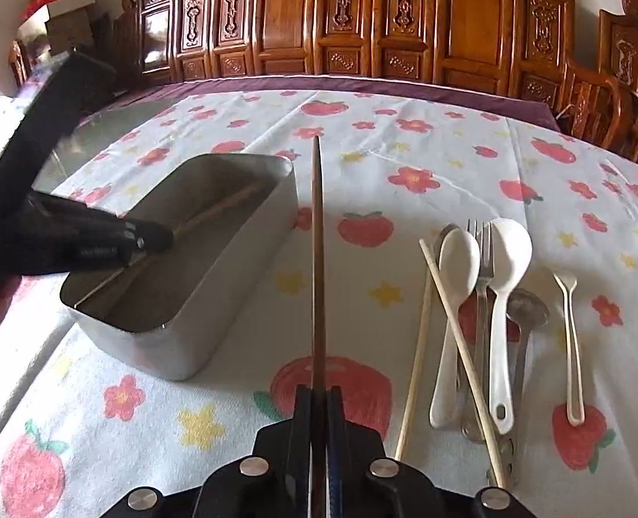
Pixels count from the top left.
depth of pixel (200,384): 214 mm.
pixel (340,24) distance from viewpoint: 1123 mm.
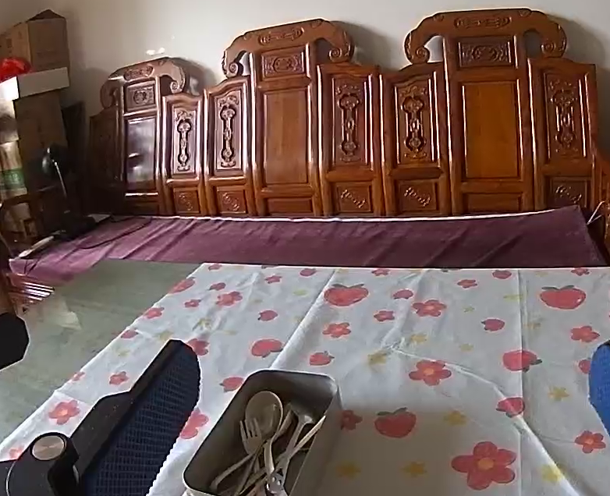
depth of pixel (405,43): 1477 mm.
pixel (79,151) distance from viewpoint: 2132 mm.
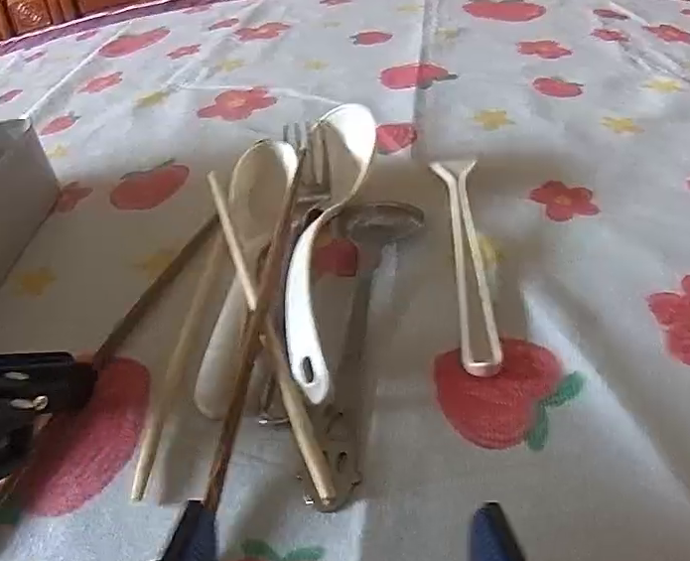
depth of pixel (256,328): 233 mm.
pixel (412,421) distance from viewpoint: 204 mm.
